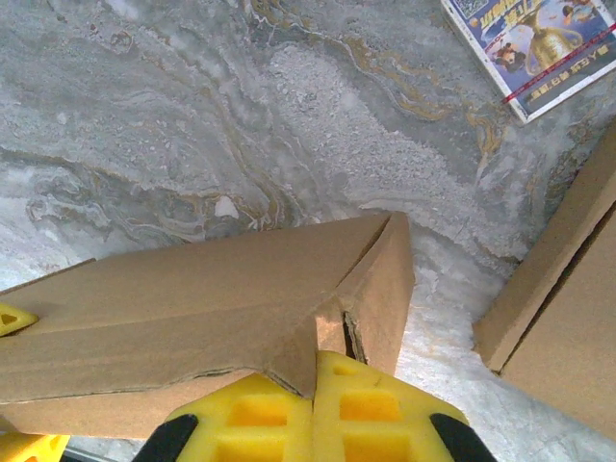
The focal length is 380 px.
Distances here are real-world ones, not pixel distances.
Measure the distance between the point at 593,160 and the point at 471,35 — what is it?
0.101m

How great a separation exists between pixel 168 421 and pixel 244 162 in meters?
0.246

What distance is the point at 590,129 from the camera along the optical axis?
0.222 metres

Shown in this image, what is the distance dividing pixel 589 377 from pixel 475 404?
94mm

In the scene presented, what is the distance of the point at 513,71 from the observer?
21.1 cm

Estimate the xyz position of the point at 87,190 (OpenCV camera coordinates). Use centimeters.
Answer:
(-20.6, -3.8, 34.5)

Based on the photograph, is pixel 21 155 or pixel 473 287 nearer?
pixel 473 287

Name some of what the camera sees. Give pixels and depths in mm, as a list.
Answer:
- printed card [534,43]: 206 mm

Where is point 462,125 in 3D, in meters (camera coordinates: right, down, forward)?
(0.099, -0.068, 0.242)

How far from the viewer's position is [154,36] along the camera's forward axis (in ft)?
0.964

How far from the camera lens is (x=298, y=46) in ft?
0.861

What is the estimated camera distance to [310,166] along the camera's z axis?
27.8 cm

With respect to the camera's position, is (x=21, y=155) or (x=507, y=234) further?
(x=21, y=155)

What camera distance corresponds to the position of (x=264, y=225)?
29.9 cm

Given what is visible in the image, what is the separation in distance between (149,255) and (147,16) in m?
0.187

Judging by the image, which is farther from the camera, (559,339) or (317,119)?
(317,119)

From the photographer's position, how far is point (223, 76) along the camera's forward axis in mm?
283

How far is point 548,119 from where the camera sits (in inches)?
8.94
